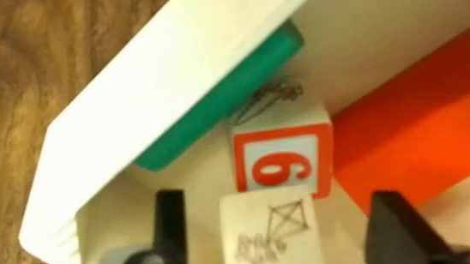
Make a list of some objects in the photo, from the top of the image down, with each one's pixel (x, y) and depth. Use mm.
- green block: [258, 68], 179 mm
- wooden alphabet block: [282, 135], 193 mm

